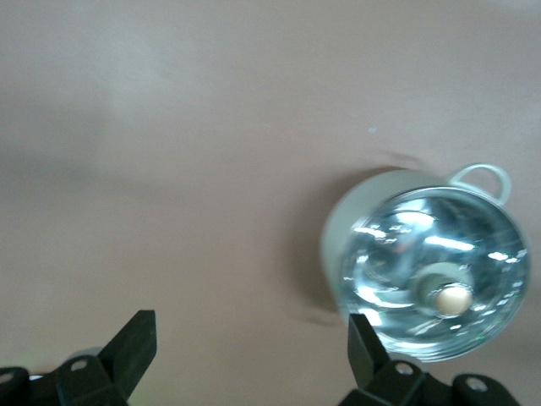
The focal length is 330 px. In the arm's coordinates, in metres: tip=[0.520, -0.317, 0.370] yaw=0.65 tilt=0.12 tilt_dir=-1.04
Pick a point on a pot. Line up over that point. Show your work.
Pot: at (364, 229)
Where the gripper would land: (270, 196)
Gap right in the image: about 0.119 m
Gap up in the image: about -0.019 m
Image right, in the arm's axes = (cos(yaw), sin(yaw)) = (cos(0.65), sin(0.65)) = (0.796, 0.605)
Image up, in the arm's axes = (-sin(yaw), cos(yaw)) = (-0.605, 0.796)
Move = gap right * image right + gap up * image up = 0.119 * (0.796, 0.605) + (-0.019) * (-0.605, 0.796) = (0.106, 0.057) m
New position = tip + move = (0.520, -0.317) + (0.106, 0.057) = (0.626, -0.260) m
Length of the move = sqrt(0.106^2 + 0.057^2) = 0.120 m
Lined up to begin with (within 0.02 m)? 0.120 >= 0.02, so no
